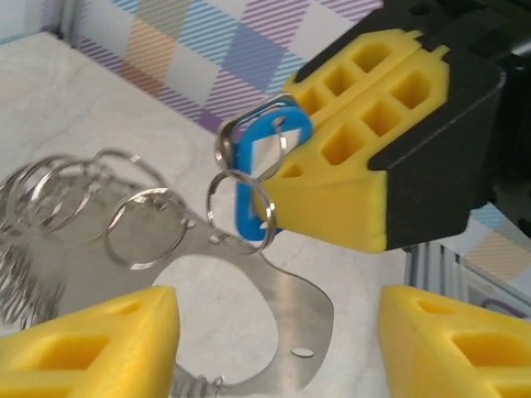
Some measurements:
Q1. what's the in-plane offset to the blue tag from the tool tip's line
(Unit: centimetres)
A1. right by 0.4 / up by 3.0

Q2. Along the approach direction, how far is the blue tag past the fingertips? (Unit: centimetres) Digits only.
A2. 3.6

